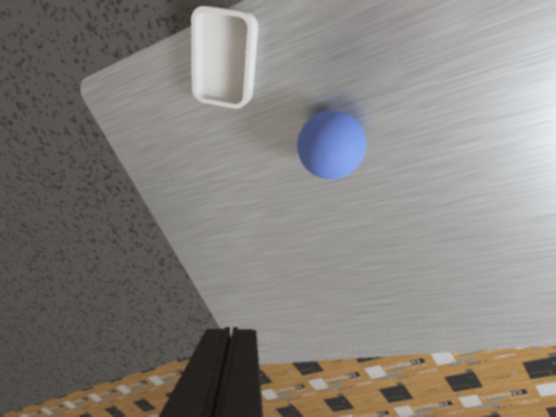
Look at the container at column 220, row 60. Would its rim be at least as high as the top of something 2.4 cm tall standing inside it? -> No
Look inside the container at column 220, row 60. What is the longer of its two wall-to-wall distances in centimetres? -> 6.7 cm
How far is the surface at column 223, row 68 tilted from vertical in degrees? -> 90 deg
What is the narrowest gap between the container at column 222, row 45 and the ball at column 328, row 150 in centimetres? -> 5.3 cm
